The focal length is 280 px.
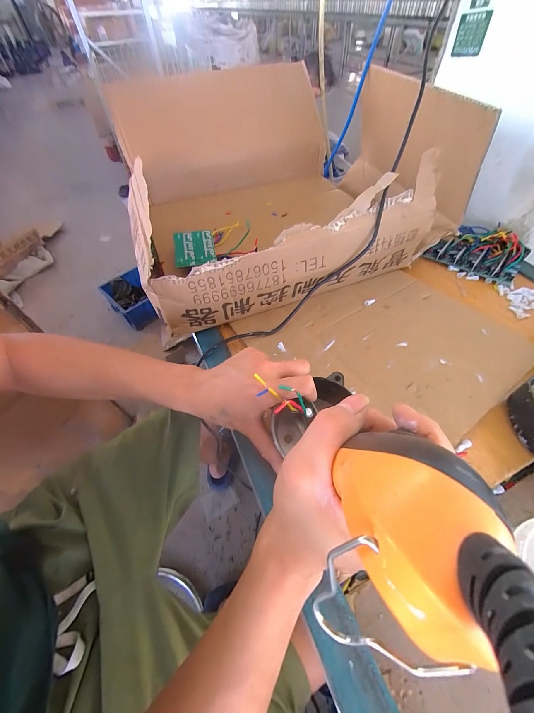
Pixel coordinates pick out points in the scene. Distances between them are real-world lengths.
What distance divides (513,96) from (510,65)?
0.05 m

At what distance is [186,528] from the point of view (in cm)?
94.2

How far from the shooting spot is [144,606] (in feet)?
1.25

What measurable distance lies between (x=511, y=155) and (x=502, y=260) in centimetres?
19.7

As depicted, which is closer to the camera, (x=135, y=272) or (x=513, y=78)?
(x=513, y=78)

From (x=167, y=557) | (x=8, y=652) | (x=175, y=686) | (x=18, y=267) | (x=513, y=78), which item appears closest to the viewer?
(x=175, y=686)

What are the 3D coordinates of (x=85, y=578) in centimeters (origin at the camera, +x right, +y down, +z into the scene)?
(-25.8, 31.2, 41.0)

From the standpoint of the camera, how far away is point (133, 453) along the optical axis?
51.1 centimetres

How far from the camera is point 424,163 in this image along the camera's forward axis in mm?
382

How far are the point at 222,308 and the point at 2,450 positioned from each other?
752 millimetres

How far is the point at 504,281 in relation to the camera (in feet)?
1.62

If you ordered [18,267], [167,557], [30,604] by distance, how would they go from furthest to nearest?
[18,267]
[167,557]
[30,604]

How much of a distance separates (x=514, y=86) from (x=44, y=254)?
2.39m

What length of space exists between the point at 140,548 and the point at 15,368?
12.01 inches

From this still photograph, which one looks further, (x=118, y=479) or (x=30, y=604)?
(x=118, y=479)

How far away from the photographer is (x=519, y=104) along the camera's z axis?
464 millimetres

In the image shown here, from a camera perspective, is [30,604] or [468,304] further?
[468,304]

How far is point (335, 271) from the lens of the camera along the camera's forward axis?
0.44 m

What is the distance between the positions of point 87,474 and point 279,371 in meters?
0.41

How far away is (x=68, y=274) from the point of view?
1872 millimetres

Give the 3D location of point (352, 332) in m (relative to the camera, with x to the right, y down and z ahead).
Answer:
(0.137, -0.042, 0.440)

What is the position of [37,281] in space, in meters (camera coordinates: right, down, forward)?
(-1.502, -0.503, 1.824)

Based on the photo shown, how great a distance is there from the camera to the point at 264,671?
0.596 ft
